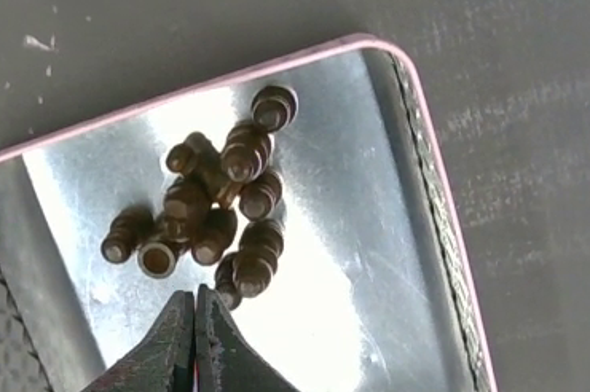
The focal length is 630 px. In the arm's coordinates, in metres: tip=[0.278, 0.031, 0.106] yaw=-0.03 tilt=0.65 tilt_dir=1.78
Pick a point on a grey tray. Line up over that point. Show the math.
Grey tray: pixel (372, 306)
Going straight down, the gripper lands at: (237, 222)
Offset right in the picture ≈ 0.050 m
Offset up in the picture ≈ -0.035 m
Picture right, in the arm's axes = (cos(yaw), sin(yaw)) = (cos(-0.03), sin(-0.03)) = (1.000, -0.030)
Picture up, in the arm's axes = (-sin(yaw), cos(yaw)) = (0.030, 1.000)
Move = offset right × picture right + offset up × picture up = 0.050 × (1.000, -0.030) + (-0.035) × (0.030, 1.000) = (0.049, -0.037) m
Target = tip + move = (0.278, 0.031) + (0.049, -0.037) = (0.327, -0.006) m
Length of the move = √(0.049² + (-0.037)²) = 0.061 m
Lined up before moving (within 0.02 m)? 0.061 ≥ 0.02, so no
